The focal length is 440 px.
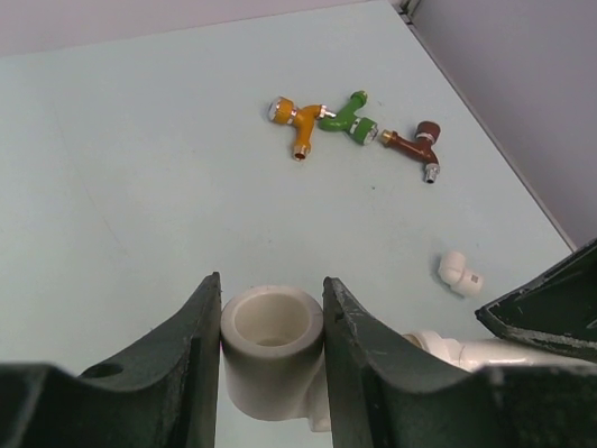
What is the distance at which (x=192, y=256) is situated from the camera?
56.0 centimetres

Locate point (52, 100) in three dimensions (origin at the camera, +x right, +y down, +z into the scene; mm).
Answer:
(-347, -174, 604)

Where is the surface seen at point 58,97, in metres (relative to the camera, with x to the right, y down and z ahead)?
(-0.340, -0.180, 0.609)

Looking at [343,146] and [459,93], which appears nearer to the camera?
[343,146]

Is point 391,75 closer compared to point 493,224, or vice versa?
point 493,224

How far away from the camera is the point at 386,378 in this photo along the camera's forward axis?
6.6cm

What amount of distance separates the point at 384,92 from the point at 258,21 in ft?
0.837

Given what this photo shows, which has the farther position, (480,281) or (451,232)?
(451,232)

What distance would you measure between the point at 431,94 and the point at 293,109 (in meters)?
0.296

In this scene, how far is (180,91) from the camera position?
668 mm

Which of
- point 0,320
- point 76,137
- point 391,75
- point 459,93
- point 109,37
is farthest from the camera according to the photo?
point 459,93

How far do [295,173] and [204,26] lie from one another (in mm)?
312

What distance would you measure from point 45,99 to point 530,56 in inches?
30.50

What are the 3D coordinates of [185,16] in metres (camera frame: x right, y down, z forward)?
(-0.182, -0.334, 0.703)

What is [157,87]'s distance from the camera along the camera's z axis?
2.171ft

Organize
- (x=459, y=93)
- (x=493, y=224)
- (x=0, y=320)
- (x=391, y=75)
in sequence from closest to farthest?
(x=0, y=320), (x=493, y=224), (x=391, y=75), (x=459, y=93)

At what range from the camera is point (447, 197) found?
71.7cm

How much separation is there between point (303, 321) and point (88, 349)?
0.423 meters

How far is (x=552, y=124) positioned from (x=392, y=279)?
413 millimetres

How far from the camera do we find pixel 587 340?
0.162 m

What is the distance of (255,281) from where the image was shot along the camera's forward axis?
1.862ft

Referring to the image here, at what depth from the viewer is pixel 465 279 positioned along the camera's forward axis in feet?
2.020

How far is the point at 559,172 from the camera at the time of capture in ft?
2.542
